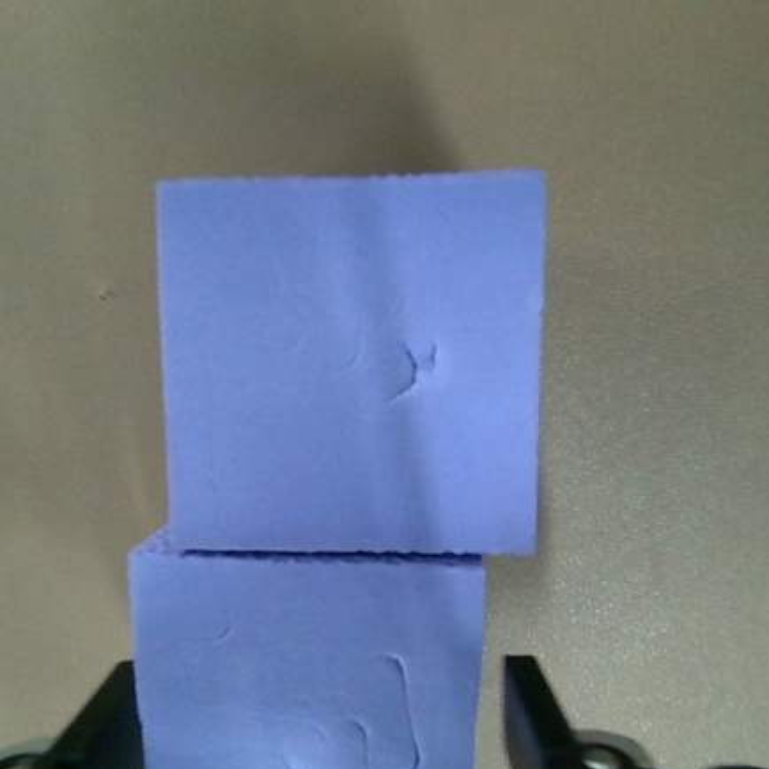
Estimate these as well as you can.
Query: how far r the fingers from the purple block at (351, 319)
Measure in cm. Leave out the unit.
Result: 10
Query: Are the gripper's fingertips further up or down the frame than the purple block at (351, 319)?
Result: down
